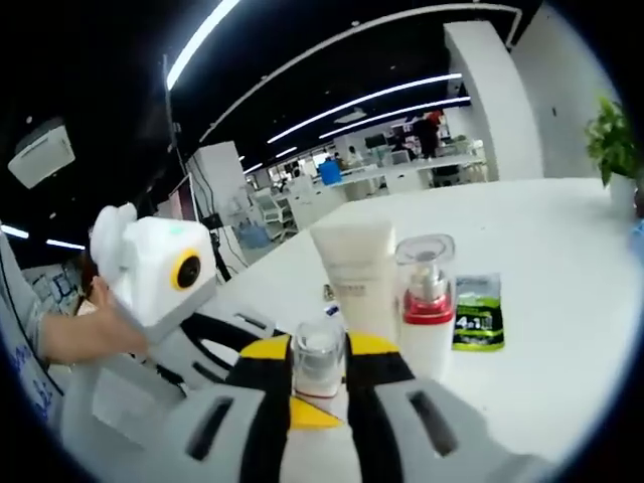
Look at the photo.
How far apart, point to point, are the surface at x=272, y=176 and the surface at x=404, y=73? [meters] 4.04 metres
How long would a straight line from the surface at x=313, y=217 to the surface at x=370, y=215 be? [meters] 2.31 metres
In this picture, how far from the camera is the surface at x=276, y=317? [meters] 0.38 metres
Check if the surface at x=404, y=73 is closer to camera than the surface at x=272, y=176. Yes
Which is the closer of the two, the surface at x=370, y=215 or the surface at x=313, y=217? The surface at x=370, y=215
